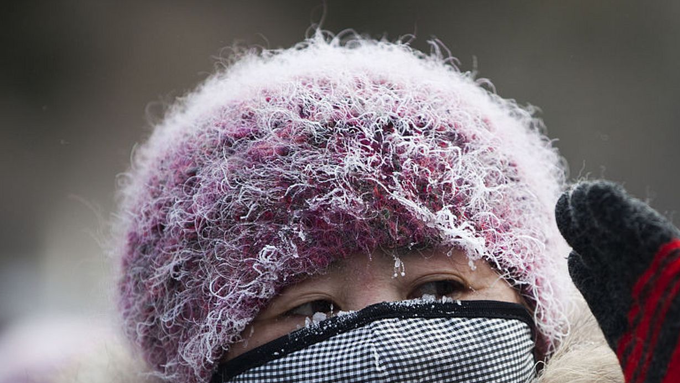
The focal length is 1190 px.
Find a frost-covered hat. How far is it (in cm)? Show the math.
Pixel: (323, 193)
Endpoints: (123, 244), (546, 139)
Size in pixels = sqrt((546 - 123)**2 + (244 - 139)**2) = 436 px
Real size ~ 25.6 cm
Distance = focal length * real size / size in pixels = 1190 * 25.6 / 436 = 69.9 cm
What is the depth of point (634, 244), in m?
0.497
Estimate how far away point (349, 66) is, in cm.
73.4
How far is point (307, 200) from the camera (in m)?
0.669
